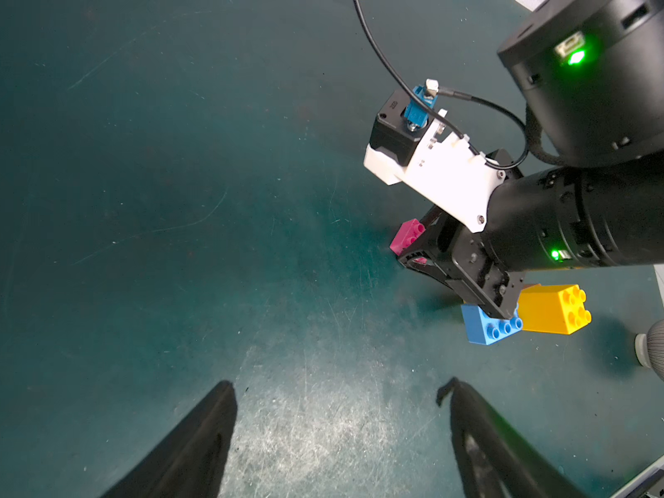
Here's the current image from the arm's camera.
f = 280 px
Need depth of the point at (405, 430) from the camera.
roughly 0.243 meters
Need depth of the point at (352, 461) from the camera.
roughly 0.220 meters
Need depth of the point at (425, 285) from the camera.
roughly 0.277 meters
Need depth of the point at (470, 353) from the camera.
roughly 0.289 meters
